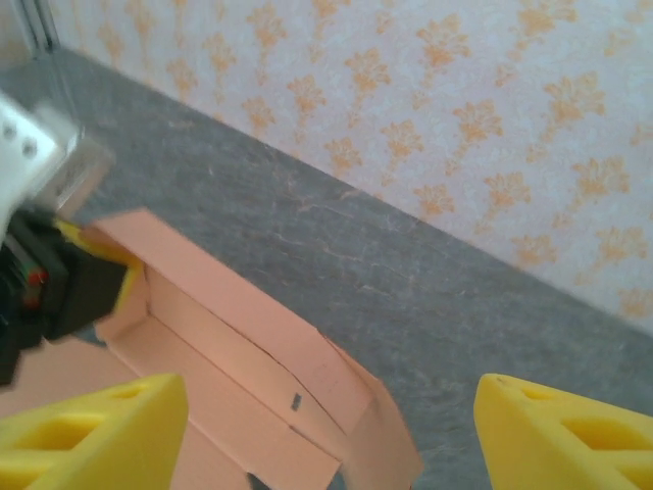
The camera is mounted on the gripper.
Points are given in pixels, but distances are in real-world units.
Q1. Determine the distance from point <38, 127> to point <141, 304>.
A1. Roughly 6.2 in.

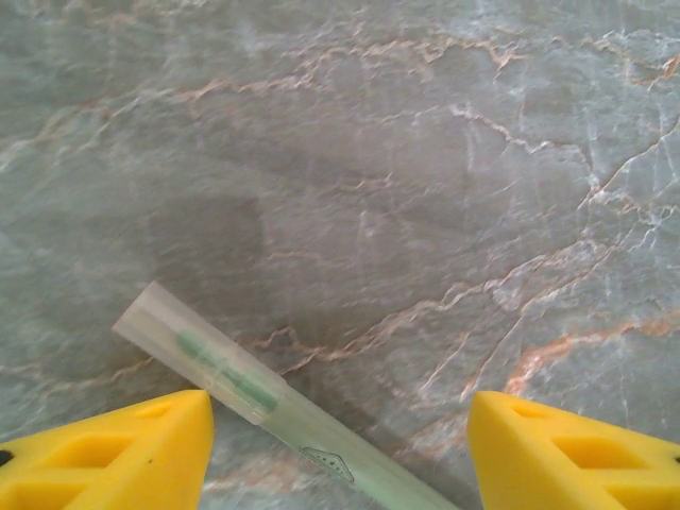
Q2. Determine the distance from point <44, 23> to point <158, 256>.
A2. Roughly 2.1 in.

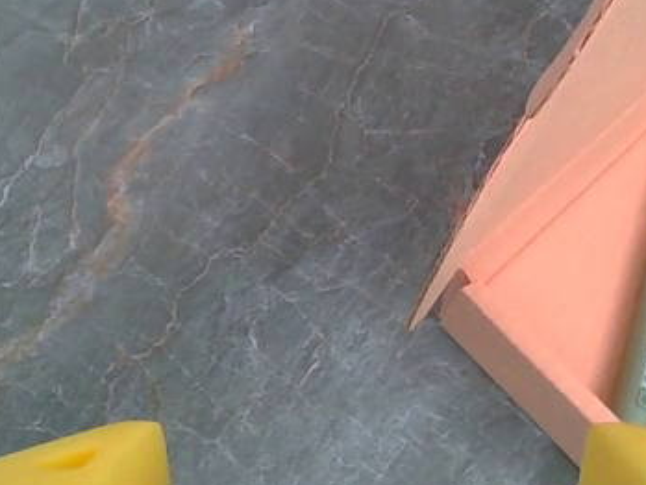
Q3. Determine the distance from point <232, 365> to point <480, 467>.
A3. Roughly 3.1 in.

